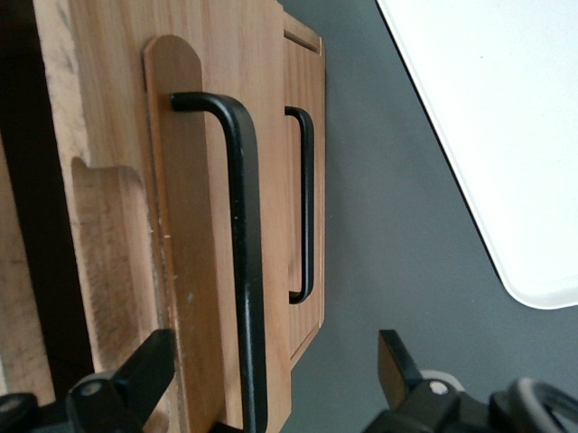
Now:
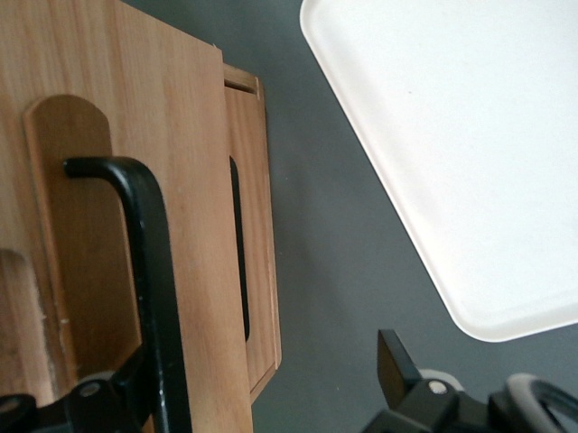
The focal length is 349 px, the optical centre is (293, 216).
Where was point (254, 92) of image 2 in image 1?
[317, 52]
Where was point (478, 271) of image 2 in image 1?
[534, 239]
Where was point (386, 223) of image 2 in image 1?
[443, 189]
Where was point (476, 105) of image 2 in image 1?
[551, 70]
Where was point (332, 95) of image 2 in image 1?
[398, 58]
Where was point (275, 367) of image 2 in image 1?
[319, 326]
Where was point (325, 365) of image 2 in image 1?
[368, 327]
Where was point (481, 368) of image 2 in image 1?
[528, 334]
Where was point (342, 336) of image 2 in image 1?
[388, 299]
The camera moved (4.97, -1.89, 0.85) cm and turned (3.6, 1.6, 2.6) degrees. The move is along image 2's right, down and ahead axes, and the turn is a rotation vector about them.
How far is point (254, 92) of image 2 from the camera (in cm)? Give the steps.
Match in image 1: (317, 52)
Lens distortion: small
Without the rotation = (317, 52) rotated by (-3.6, -1.6, -2.6) degrees = (300, 78)
Shift in x = 300 - 254 = 46 px
Pixels from centre = 300 - 293 = 7 px
Depth = (focal length * move right - pixels from centre * move ahead) / shift = (349 * 4.97 - 7 * 0.85) / 46 = (1734.53 - 5.95) / 46 = 1728.58 / 46 = 37.6 cm
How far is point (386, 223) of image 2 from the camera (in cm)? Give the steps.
Match in image 1: (443, 189)
Lens distortion: small
Without the rotation = (443, 189) rotated by (-3.6, -1.6, -2.6) degrees = (430, 205)
Shift in x = 430 - 386 = 44 px
Pixels from centre = 430 - 293 = 137 px
Depth = (focal length * move right - pixels from centre * move ahead) / shift = (349 * 4.97 - 137 * 0.85) / 44 = (1734.53 - 116.45) / 44 = 1618.08 / 44 = 36.8 cm
